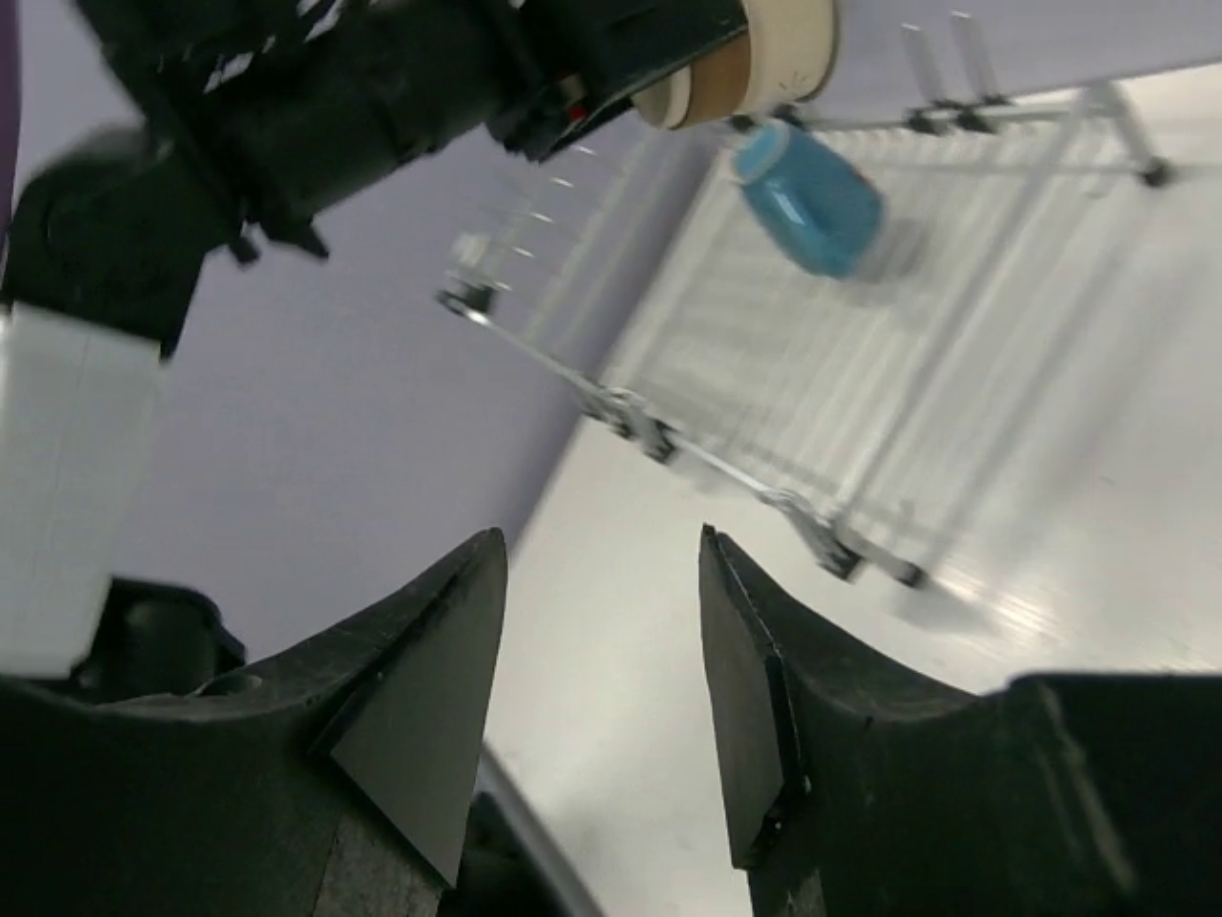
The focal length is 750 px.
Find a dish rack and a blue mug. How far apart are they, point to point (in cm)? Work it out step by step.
Dish rack: at (778, 377), depth ≈ 65.1 cm
Blue mug: at (816, 205), depth ≈ 53.3 cm
Offset in the image plane ≈ 11.0 cm
Depth offset = 65.1 − 53.3 = 11.8 cm
Straight-line distance = √(offset in the image plane² + depth offset²) = √(11.0² + 11.8²) = 16.1 cm
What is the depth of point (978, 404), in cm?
49.7
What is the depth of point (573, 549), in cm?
77.2
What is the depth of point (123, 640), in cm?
38.4
